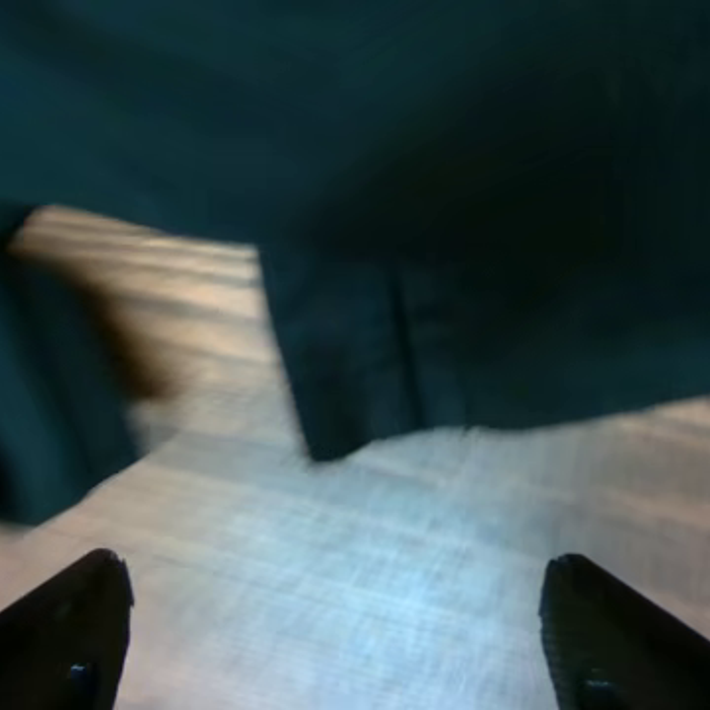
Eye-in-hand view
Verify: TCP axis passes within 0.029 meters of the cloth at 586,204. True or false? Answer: false
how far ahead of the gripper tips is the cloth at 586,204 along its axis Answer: 0.058 meters
